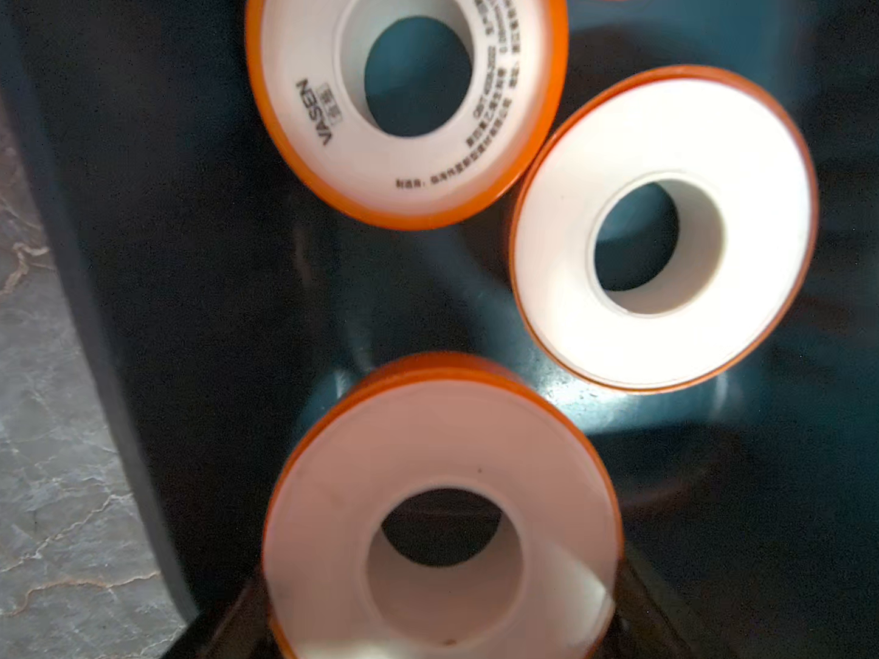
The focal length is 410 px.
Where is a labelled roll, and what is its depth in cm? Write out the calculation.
Location: (689, 131)
Endpoints: (561, 127), (768, 333)
Size in pixels = sqrt((768 - 561)^2 + (333 - 127)^2) = 292 px
True size: about 6.9 cm
Depth = focal length * true size / size in pixels = 410 * 6.9 / 292 = 9.7 cm
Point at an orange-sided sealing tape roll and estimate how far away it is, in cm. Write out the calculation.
Location: (320, 6)
Endpoints: (254, 93), (560, 93)
Size in pixels = 560 - 254 = 306 px
True size: about 6.9 cm
Depth = focal length * true size / size in pixels = 410 * 6.9 / 306 = 9.2 cm
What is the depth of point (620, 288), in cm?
12.2
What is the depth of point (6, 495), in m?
0.16
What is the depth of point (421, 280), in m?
0.13
